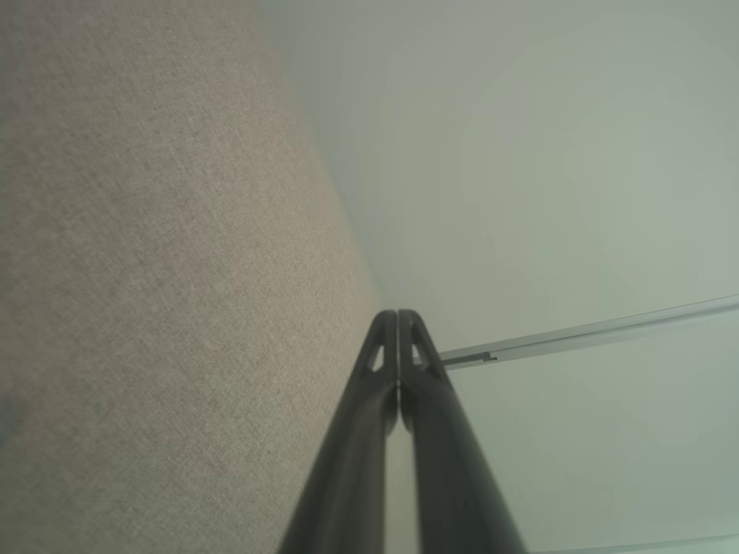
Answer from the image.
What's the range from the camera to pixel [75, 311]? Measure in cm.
15.2 centimetres
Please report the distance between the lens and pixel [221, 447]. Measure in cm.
19.8 centimetres
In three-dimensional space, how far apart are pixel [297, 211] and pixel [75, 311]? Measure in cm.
20.5 centimetres
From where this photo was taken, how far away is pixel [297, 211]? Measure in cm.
33.8 centimetres
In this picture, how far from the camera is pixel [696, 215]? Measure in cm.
70.6 centimetres
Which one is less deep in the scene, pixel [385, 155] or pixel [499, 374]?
Pixel [385, 155]
